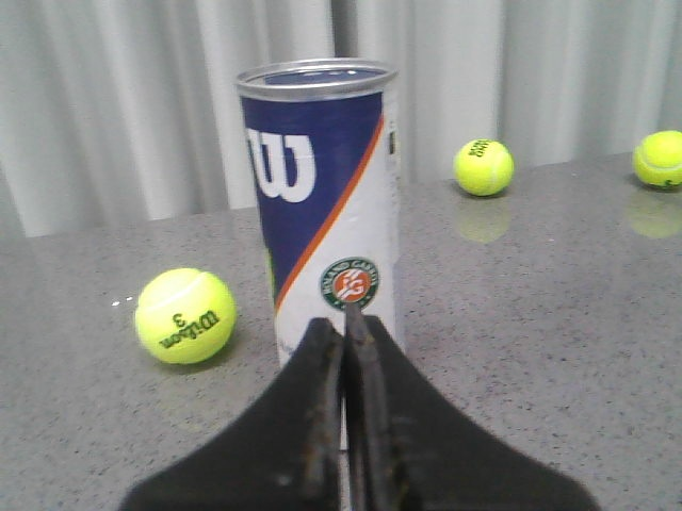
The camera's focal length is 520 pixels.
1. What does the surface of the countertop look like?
It has a fine speckled pattern, like granite.
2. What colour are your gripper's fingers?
They are black.
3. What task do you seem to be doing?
Reaching for the tennis ball can
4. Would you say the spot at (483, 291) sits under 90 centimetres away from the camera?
yes
